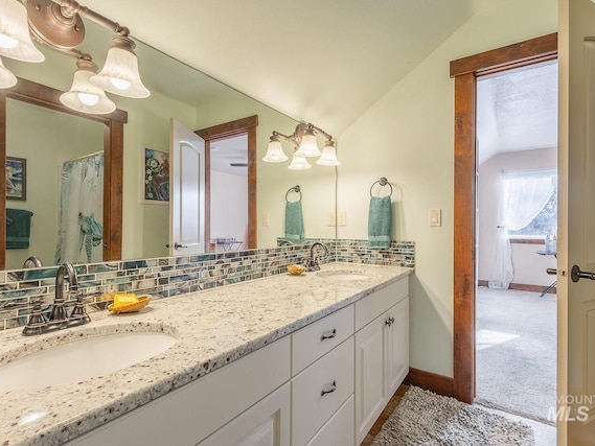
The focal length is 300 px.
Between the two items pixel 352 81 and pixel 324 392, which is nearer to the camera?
pixel 324 392

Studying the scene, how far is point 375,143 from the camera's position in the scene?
7.49ft

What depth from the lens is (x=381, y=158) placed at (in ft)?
7.41

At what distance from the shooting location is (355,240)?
7.79 ft

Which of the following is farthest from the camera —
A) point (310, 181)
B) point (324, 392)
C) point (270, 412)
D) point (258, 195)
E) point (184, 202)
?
point (310, 181)

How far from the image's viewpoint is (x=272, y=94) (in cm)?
184

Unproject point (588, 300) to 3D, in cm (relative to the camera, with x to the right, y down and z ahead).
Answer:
(122, 32, 132)

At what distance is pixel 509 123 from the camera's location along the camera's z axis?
4011 mm

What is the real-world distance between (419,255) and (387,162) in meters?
0.70

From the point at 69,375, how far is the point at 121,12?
1210 mm

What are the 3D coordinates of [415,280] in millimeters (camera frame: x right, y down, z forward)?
(814, 396, 2129)

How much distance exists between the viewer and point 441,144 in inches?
79.9

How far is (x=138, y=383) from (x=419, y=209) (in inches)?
77.0

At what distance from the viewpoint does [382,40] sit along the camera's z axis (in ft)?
5.88

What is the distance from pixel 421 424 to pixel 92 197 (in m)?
1.95

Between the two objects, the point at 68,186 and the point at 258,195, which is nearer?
the point at 68,186

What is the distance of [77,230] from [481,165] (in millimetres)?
6162

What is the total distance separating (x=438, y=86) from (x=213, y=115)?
1.50 m

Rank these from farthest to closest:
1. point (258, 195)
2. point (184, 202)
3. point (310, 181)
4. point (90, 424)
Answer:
point (310, 181) → point (258, 195) → point (184, 202) → point (90, 424)

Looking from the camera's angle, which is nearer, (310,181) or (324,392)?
(324,392)

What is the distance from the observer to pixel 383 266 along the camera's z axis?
2.22m

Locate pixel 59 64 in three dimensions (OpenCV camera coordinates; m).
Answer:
(-0.76, -0.51, 0.94)

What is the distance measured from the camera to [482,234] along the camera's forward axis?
5.53m
